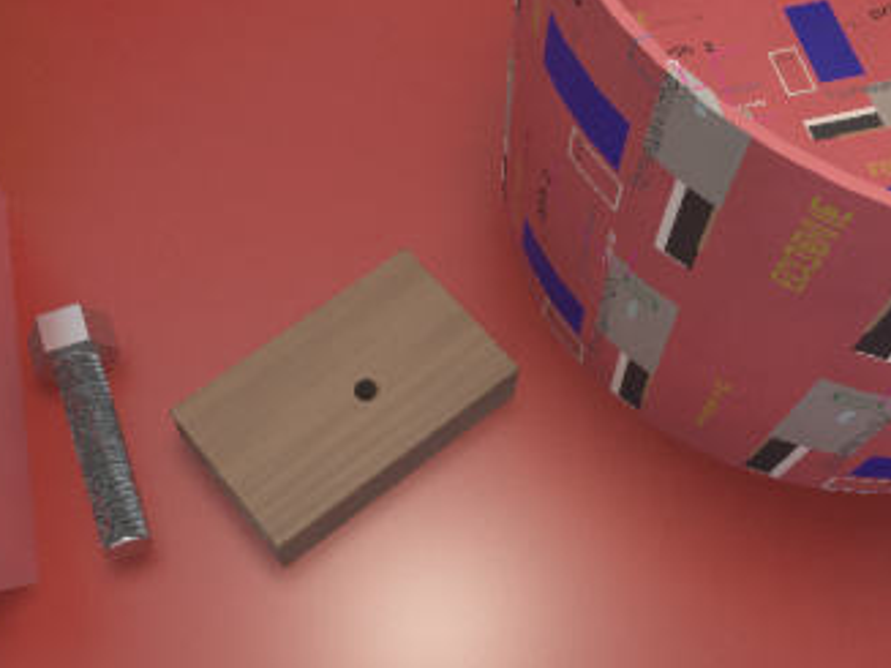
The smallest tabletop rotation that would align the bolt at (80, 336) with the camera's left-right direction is 69 deg.
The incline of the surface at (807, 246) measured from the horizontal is 89 deg.
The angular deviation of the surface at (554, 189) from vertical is 2 deg.
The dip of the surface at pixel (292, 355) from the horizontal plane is 0 deg.
